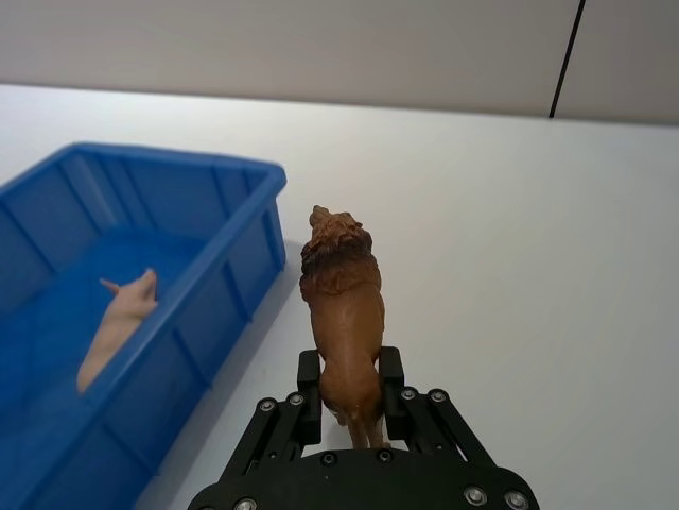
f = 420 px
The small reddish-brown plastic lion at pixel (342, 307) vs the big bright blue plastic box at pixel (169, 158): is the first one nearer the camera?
yes

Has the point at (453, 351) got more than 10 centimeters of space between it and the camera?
yes

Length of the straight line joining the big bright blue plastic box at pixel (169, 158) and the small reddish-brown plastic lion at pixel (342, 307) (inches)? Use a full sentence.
The big bright blue plastic box at pixel (169, 158) and the small reddish-brown plastic lion at pixel (342, 307) sit about 7.3 inches from each other.

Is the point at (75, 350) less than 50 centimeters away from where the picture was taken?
yes

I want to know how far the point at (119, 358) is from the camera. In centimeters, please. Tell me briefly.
The point at (119, 358) is at a depth of 16.4 centimeters.

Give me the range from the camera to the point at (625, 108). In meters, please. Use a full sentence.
In this image, the depth of the point at (625, 108) is roughly 0.405 meters.

